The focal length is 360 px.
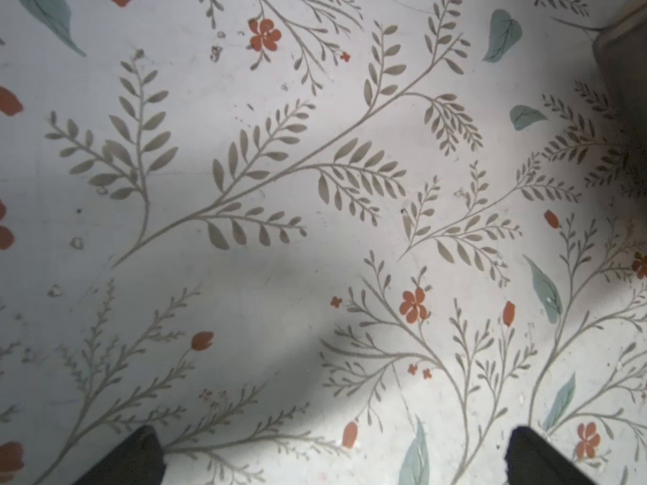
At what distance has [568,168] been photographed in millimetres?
176

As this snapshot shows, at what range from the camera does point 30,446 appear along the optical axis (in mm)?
103

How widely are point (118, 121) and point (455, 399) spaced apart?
0.155 meters

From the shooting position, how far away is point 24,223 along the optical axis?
10.8 centimetres

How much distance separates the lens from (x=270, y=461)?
12.1cm

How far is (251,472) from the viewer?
0.119 metres

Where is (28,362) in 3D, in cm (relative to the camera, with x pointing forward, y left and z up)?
(10.5, 8.4, -3.2)

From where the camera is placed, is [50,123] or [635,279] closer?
[50,123]

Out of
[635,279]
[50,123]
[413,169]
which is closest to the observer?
[50,123]

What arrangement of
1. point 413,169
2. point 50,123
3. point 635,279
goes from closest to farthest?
1. point 50,123
2. point 413,169
3. point 635,279

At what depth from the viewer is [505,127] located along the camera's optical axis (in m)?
0.167

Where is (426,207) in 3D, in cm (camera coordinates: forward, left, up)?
(14.9, -4.3, 1.4)

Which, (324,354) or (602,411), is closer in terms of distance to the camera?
(324,354)

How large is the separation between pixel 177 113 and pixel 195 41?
0.086 ft

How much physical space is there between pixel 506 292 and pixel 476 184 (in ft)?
0.153

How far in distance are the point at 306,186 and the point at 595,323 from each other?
153 millimetres

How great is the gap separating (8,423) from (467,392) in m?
0.153

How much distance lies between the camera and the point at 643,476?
0.555 feet

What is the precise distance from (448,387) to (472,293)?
0.123ft

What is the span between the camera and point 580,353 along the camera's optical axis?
16.6 cm

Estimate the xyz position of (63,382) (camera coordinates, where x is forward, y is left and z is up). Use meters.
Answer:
(0.107, 0.075, -0.038)

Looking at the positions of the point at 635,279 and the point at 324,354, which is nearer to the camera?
the point at 324,354

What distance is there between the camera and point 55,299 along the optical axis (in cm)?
10.8
